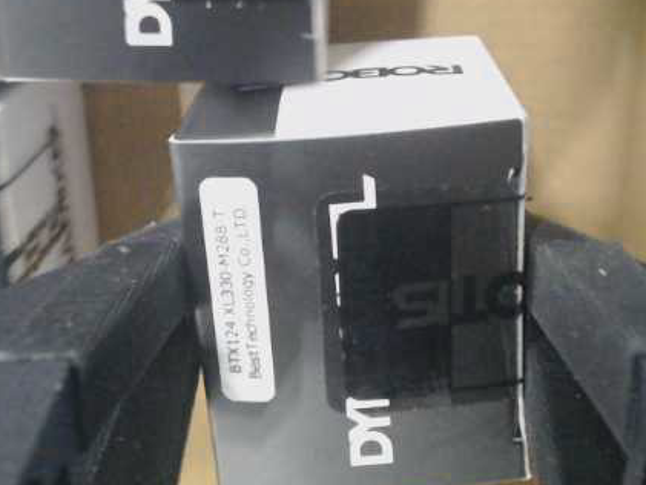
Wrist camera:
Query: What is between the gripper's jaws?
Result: A dark grey and white box
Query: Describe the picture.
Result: A dark grey and white product box with a white printed label sits between two black gripper jaws, with similar boxes nearby and brown cardboard behind.
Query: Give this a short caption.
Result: Labelled product box between black gripper jaws
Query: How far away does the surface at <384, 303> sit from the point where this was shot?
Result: The depth is 13.5 cm.
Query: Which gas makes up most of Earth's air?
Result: Nitrogen
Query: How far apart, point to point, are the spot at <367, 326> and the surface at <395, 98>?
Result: Close to 3.1 cm.
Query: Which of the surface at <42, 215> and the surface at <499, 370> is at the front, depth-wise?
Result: The surface at <499, 370> is nearer the lens.
